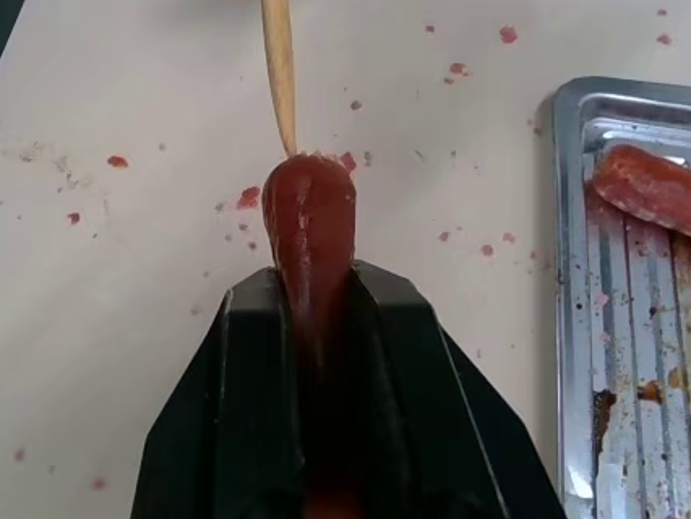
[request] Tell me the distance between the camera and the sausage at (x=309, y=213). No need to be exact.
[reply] Approximately 9 centimeters.
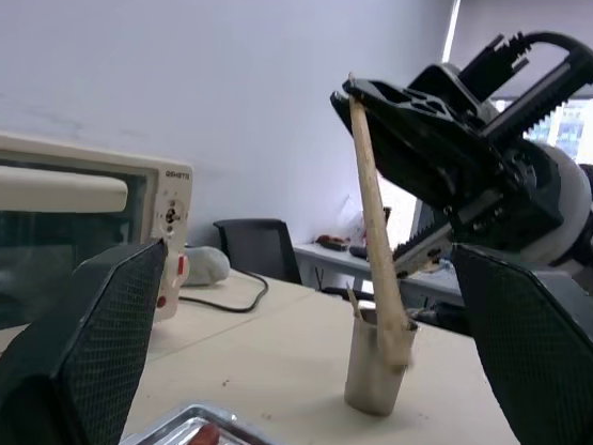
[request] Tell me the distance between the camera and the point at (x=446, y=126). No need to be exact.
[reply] Approximately 17 centimeters.
